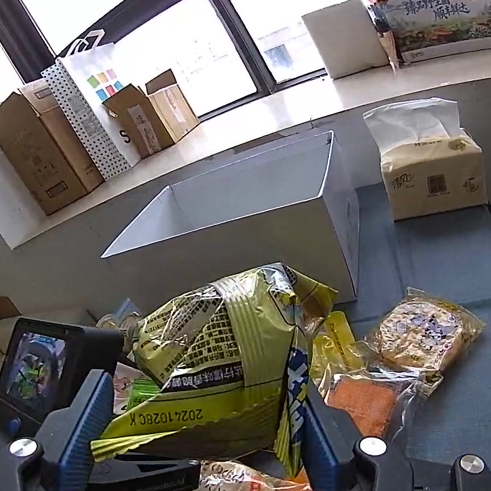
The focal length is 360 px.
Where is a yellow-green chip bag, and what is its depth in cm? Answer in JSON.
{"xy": [225, 348], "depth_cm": 10.1}
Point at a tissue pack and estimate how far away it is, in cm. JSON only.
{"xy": [432, 165], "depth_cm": 33.0}
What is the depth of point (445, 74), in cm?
39.8
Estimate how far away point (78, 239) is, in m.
0.846
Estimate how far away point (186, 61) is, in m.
1.004
